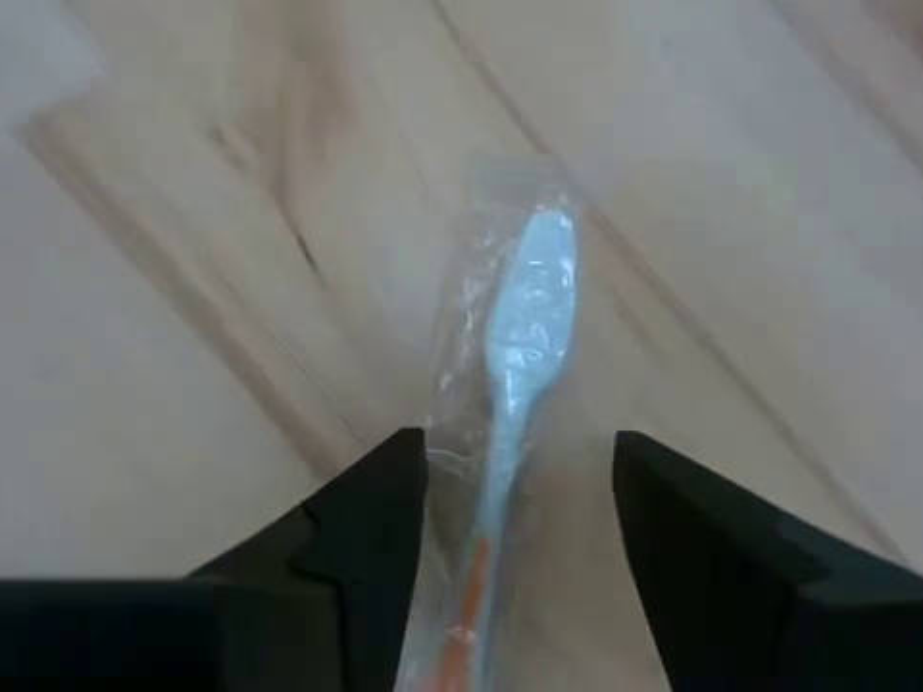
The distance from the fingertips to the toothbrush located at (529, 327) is 2.3 centimeters.
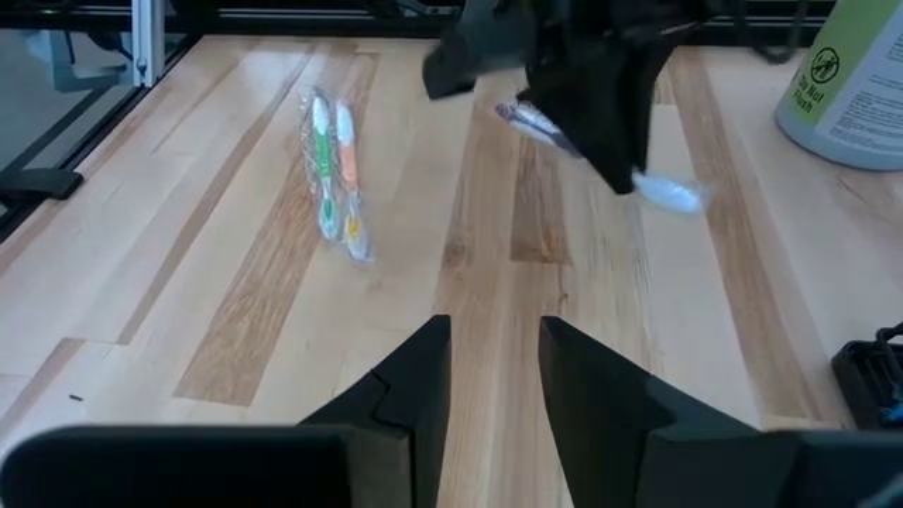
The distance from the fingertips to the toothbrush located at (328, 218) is 23.1 centimeters.
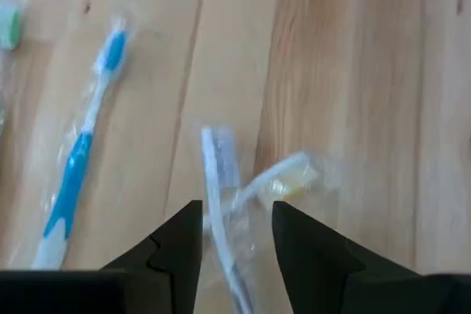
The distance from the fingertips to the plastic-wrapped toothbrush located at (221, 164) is 4.5 centimeters.
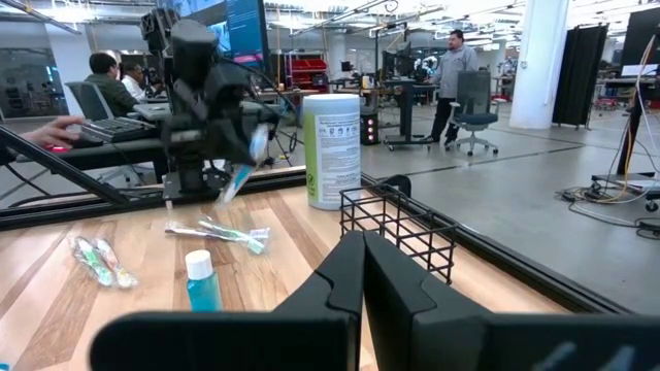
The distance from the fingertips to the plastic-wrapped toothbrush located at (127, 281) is 42.0 centimeters.
